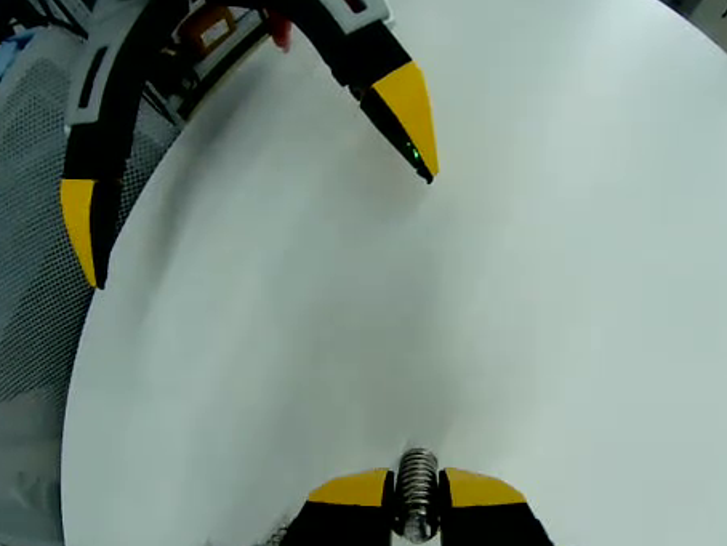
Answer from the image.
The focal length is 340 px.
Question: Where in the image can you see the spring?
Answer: (x=415, y=490)

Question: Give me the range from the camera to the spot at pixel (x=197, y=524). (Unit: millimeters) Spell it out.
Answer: one hundred forty-seven millimetres

